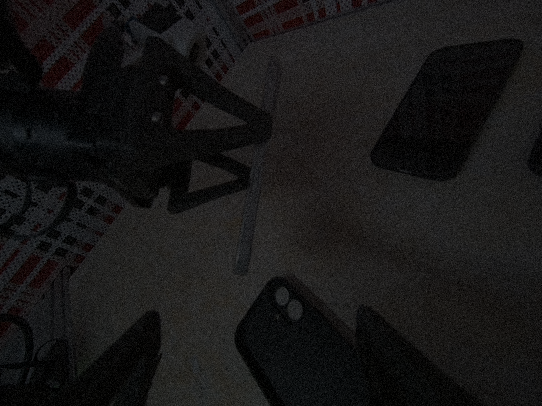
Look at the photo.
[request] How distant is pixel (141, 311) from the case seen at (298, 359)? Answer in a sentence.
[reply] They're about 0.240 m apart.
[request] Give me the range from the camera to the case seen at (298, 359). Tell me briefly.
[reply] Maybe 0.191 m.
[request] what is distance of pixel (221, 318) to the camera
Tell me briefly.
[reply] Looks like 0.246 m.
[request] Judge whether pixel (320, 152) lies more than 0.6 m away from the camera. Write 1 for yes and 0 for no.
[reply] 0
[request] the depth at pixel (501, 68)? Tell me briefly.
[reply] Around 0.215 m.
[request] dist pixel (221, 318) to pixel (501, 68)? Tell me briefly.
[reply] ~0.349 m
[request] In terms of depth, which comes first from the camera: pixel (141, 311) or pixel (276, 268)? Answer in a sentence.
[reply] Pixel (276, 268) is the nearer one.
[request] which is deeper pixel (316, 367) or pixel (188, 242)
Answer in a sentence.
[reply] Pixel (188, 242) is the farther one.
